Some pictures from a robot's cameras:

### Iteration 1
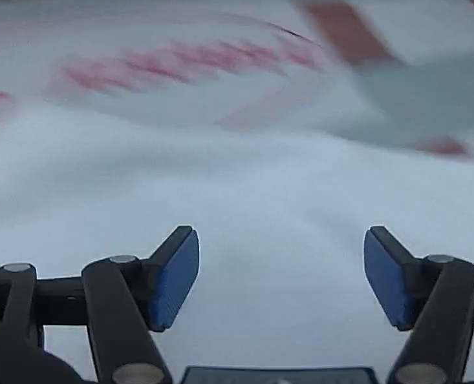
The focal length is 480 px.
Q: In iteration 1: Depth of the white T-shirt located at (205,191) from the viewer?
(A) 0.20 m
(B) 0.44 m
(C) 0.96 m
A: (A) 0.20 m

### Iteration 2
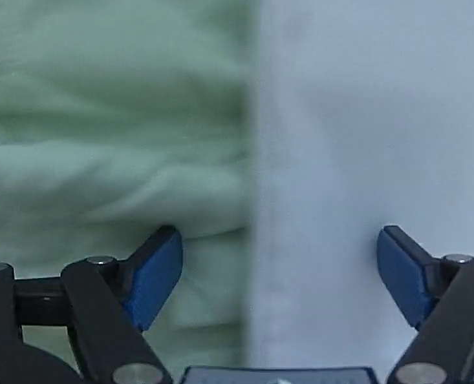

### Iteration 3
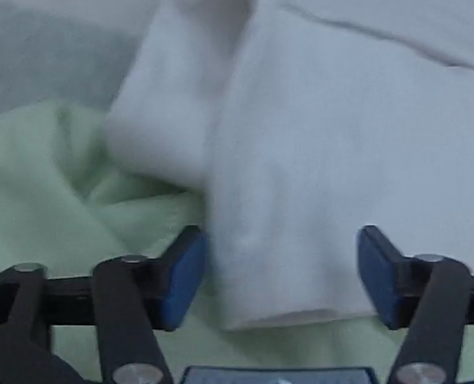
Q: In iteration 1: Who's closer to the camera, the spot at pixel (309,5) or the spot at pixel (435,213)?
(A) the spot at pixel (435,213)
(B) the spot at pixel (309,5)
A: (A) the spot at pixel (435,213)
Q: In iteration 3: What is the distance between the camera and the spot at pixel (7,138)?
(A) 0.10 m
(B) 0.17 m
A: (B) 0.17 m
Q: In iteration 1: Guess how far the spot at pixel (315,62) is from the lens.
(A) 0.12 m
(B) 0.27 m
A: (B) 0.27 m
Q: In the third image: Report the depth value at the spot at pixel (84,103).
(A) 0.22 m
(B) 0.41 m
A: (A) 0.22 m
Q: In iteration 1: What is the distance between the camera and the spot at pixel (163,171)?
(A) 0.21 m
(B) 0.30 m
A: (A) 0.21 m
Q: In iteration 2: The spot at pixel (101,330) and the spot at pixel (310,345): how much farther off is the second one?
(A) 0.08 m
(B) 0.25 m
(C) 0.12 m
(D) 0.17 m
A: (A) 0.08 m
